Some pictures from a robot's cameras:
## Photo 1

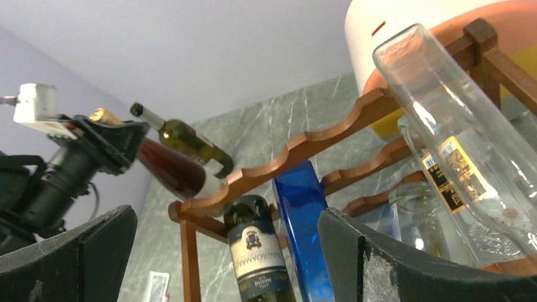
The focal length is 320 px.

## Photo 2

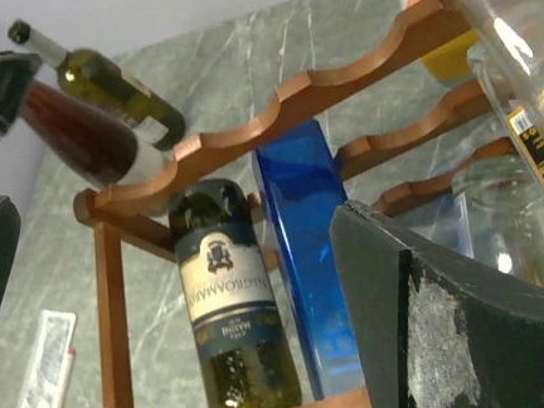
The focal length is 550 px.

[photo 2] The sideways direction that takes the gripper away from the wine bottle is right.
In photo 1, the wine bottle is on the left.
